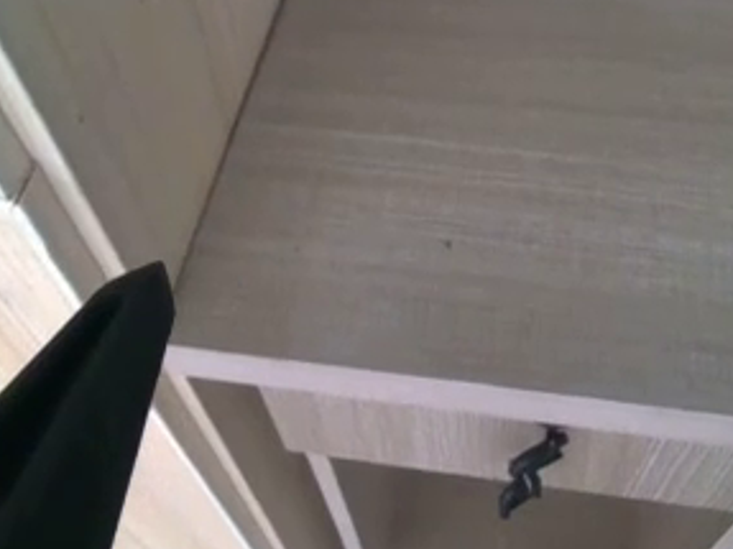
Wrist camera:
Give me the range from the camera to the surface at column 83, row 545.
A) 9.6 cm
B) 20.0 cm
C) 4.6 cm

A

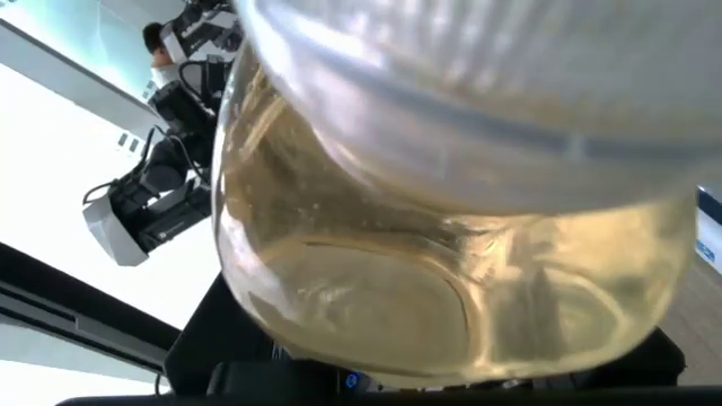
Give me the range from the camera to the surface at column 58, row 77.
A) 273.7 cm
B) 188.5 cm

A

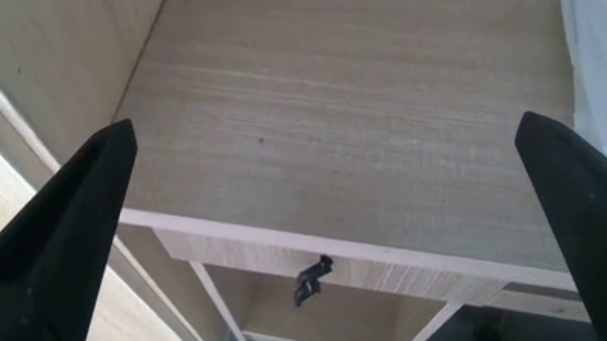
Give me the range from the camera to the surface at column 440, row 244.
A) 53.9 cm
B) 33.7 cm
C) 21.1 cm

B

